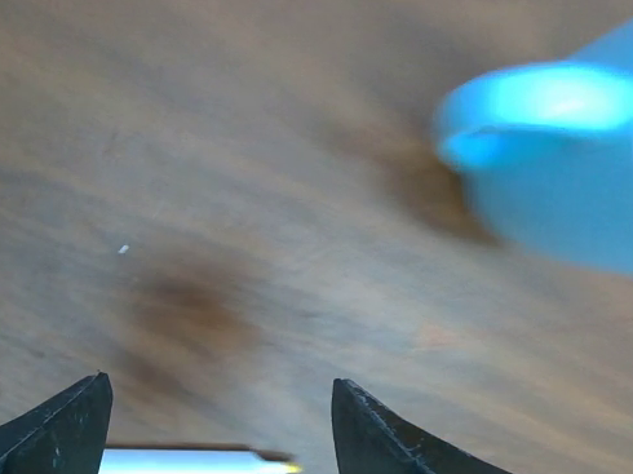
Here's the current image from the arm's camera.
Still short of the light blue mug located at 562,160 after the jaws advance 3 centimeters straight ahead? Write 1 for yes and 0 for no. -> 1
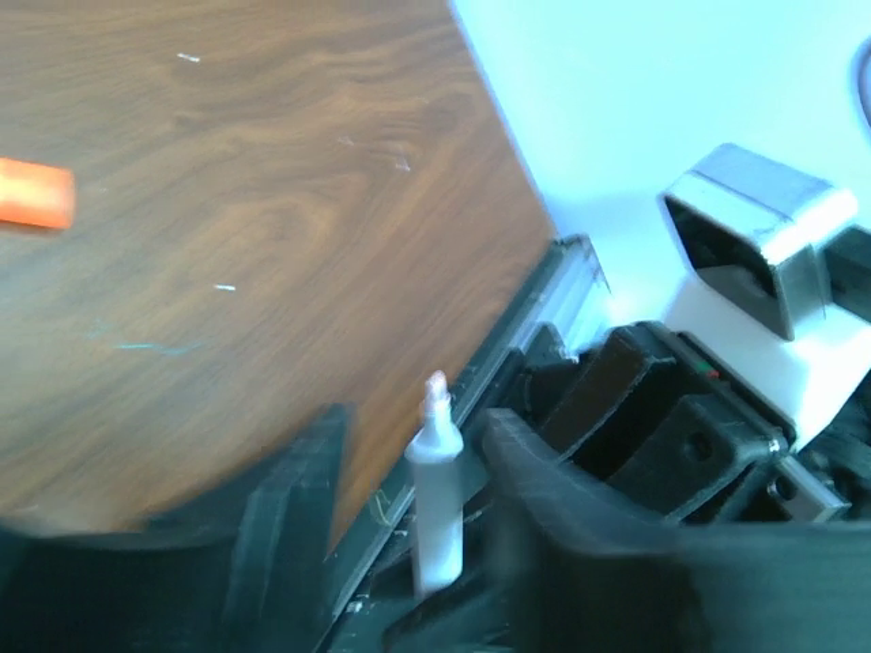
Still short of the orange pen cap located at 34,191 after the jaws advance 7.5 centimeters straight ahead? Write 1 for yes and 0 for no. -> 1
